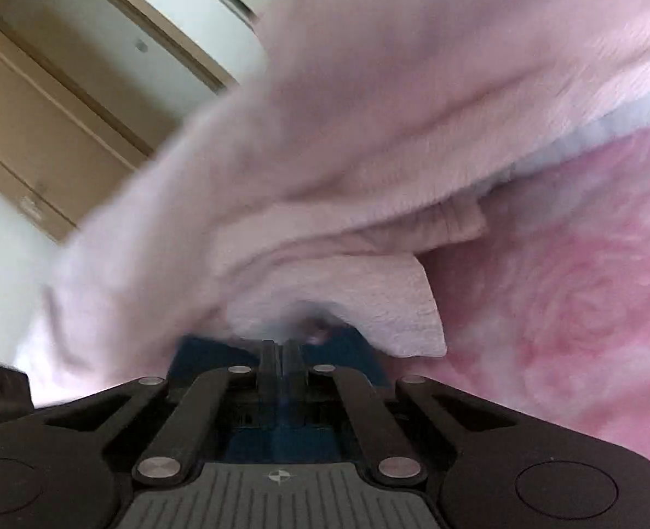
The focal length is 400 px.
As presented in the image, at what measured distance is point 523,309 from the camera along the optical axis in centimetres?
22.8

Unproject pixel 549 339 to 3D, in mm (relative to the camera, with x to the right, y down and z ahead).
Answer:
(128, 42, 205)

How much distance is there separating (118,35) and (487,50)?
94.14 inches

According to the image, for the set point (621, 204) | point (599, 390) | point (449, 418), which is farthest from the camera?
point (621, 204)

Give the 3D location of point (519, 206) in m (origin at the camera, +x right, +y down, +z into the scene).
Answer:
(0.142, -0.040, 0.271)

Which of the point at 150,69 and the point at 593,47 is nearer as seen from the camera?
the point at 593,47

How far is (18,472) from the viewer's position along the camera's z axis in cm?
4.4

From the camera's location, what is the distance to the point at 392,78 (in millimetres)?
220

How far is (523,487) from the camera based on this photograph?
51 millimetres

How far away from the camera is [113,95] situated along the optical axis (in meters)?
2.093

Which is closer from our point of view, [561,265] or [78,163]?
[561,265]

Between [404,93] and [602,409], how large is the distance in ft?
0.659

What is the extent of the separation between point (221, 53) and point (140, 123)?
0.922m

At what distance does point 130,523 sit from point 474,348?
0.230 m

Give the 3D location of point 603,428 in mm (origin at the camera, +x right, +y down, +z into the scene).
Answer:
(139, 79, 154)

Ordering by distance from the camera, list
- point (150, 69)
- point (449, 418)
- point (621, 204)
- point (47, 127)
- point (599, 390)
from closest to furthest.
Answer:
1. point (449, 418)
2. point (599, 390)
3. point (621, 204)
4. point (47, 127)
5. point (150, 69)

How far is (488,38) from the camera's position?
7.46 inches

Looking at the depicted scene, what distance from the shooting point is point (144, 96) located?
2.223 m

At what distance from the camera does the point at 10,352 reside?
1.358m

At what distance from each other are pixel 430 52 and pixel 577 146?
0.134m

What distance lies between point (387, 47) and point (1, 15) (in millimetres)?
2720

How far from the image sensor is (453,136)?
0.218 metres

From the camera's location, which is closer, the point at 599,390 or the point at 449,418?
the point at 449,418
